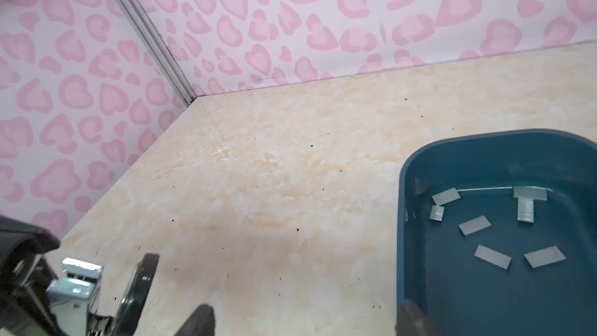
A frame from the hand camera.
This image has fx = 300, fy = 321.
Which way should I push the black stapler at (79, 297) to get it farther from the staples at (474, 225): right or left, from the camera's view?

left

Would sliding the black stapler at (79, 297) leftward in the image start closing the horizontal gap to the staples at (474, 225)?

no

